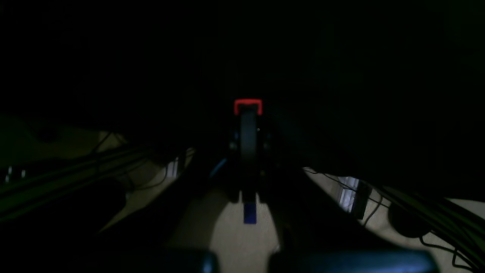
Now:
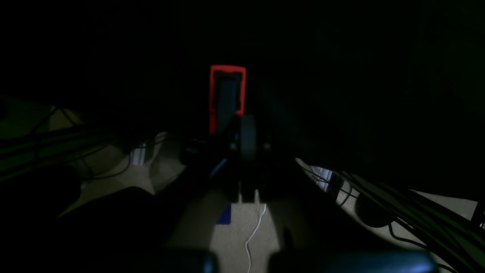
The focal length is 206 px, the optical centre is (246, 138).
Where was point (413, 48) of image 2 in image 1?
[403, 72]
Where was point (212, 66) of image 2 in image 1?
[236, 100]
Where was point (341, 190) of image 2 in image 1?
[369, 199]
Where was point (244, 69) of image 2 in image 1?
[260, 100]
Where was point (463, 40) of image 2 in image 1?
[450, 61]
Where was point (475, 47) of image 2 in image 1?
[463, 66]
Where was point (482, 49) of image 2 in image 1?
[469, 67]
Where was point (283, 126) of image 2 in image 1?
[295, 142]
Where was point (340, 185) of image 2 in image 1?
[367, 193]
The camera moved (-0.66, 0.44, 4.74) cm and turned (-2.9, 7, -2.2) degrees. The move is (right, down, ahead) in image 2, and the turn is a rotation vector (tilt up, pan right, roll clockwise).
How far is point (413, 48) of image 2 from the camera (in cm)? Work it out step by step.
In image 1: (403, 72)
Lens distortion: small
Without the rotation = (403, 72) rotated by (2.9, -7, 2.2) degrees = (371, 71)
Parallax in x = 371 - 413 = -42 px
Pixels from centre = 371 - 246 = 125 px
Depth = (focal length * move right - pixels from centre * move ahead) / parallax = (206 * (-0.66) - 125 * 4.74) / (-42) = (-135.96 - 592.5) / (-42) = -728.46 / (-42) = 17.3 cm
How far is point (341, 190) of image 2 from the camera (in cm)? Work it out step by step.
In image 1: (369, 199)
Lens distortion: small
Without the rotation = (369, 199) rotated by (2.9, -7, 2.2) degrees = (334, 188)
Parallax in x = 334 - 341 = -7 px, too small to triangulate
Depth by eye ~ 97.1 cm
